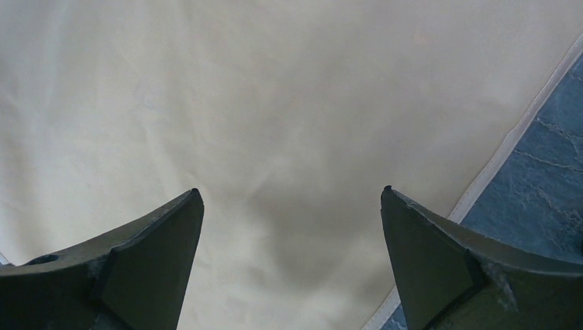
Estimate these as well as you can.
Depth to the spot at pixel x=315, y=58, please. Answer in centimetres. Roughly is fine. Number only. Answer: 18
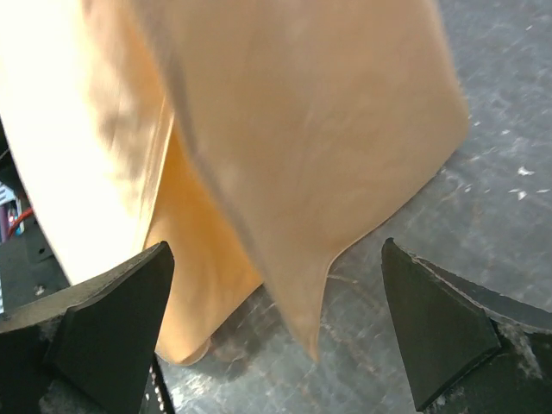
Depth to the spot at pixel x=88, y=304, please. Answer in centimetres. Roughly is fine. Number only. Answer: 9
